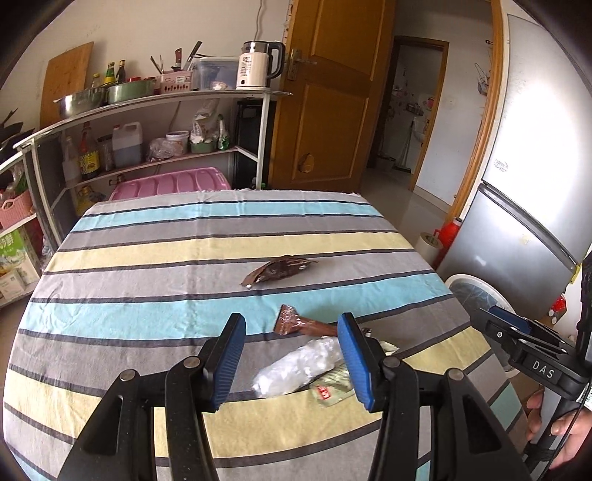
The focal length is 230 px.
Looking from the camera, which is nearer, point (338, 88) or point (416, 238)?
point (338, 88)

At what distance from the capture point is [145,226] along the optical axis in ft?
0.945

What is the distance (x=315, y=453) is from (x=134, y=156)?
1.227m

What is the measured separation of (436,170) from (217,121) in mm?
2211

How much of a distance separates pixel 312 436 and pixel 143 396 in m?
0.124

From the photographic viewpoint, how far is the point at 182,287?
0.215m

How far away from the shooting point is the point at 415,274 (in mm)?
285

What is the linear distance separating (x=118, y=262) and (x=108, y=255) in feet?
0.093

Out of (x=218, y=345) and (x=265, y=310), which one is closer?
(x=218, y=345)

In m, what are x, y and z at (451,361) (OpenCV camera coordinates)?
(0.168, 0.109, 0.179)

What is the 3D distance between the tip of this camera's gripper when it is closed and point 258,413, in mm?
81

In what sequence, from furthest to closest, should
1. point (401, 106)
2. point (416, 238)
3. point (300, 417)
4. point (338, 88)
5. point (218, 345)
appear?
1. point (401, 106)
2. point (416, 238)
3. point (338, 88)
4. point (300, 417)
5. point (218, 345)

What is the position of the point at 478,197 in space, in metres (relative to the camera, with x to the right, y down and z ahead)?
(0.614, -0.204, 0.550)

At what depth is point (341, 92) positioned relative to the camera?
3.399 feet

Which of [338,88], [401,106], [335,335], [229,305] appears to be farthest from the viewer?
[401,106]

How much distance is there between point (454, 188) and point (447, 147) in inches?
17.78

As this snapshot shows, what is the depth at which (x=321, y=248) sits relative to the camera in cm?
30.0

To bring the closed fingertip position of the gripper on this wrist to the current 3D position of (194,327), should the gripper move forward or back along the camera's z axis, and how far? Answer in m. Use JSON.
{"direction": "forward", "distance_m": 0.052}

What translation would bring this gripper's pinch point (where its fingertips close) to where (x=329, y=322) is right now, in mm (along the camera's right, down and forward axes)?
(35, 26, 79)

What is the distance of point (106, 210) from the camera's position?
1.005ft

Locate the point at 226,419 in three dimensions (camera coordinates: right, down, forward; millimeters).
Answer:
(-48, 114, 127)

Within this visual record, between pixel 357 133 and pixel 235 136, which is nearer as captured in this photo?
pixel 235 136

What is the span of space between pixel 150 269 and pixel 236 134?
1169 millimetres

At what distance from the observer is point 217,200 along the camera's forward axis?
366 mm

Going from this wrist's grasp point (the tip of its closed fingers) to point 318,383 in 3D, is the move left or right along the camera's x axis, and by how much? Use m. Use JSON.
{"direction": "right", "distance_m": 0.019}

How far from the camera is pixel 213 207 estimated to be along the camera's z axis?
0.349 m

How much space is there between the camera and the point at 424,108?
2.553 meters
